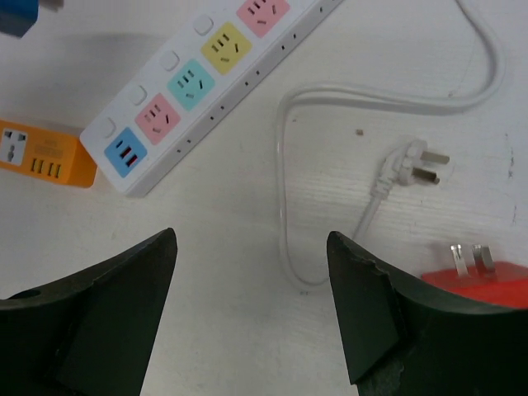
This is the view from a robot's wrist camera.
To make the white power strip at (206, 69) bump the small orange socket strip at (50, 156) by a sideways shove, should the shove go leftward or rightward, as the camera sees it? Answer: leftward
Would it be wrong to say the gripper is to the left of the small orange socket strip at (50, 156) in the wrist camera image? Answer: yes
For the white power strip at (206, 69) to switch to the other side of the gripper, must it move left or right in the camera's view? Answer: right
